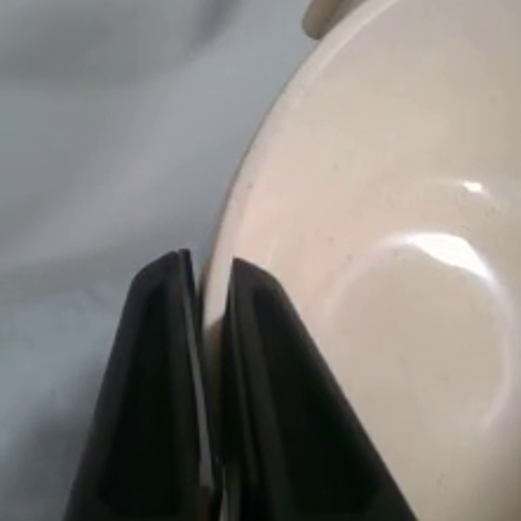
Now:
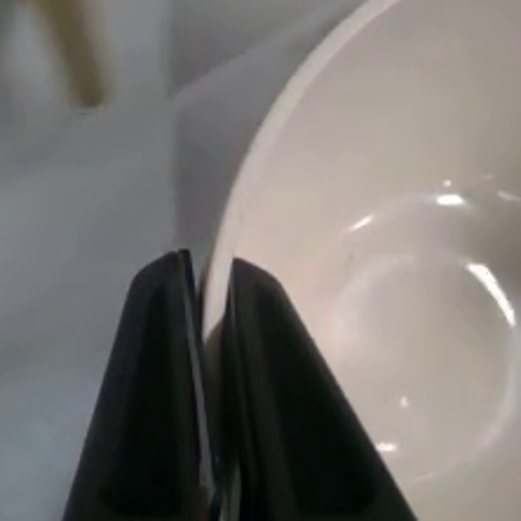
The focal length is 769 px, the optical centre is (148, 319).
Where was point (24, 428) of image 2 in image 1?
[8, 348]
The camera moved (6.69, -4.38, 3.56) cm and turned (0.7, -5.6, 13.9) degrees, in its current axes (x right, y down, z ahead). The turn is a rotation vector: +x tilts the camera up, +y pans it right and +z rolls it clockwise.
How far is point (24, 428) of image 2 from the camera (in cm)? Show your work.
In image 1: (8, 348)
Lens distortion: small
With the camera's turn undone = (8, 348) rotated by (-0.7, 5.6, -13.9) degrees = (96, 380)
Shift in x = 96 − 24 = 72 px
Pixels from centre = 96 − 148 = -52 px
Depth = (focal length × move right − pixels from centre × move ahead) / shift = (769 × 6.69 − (-52) × 3.56) / 72 = (5144.61 − (-185.12)) / 72 = 5329.73 / 72 = 74.0 cm
